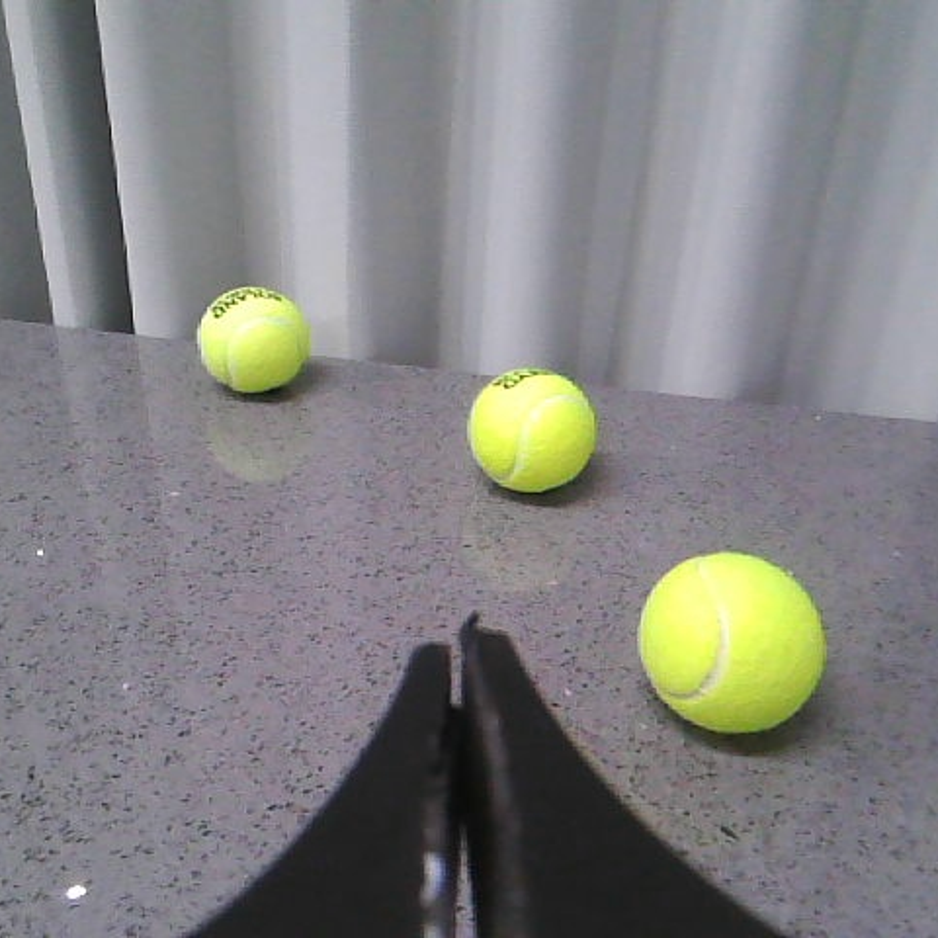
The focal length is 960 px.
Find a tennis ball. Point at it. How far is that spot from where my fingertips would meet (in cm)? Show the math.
Where the fingertips would meet: pixel (469, 710), depth ≈ 11.7 cm
Tennis ball: pixel (729, 641), depth ≈ 34.4 cm
Forward = object depth - fingertip depth = 34.4 - 11.7 = 22.7 cm
Right of the fingertips ≈ 9.8 cm
Down from the fingertips ≈ 3.8 cm
Total distance = √(forward² + right² + down²) = √(22.7² + 9.8² + 3.8²) = 25.0 cm
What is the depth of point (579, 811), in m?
0.077
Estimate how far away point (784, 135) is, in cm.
57.8
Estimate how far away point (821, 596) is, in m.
0.454
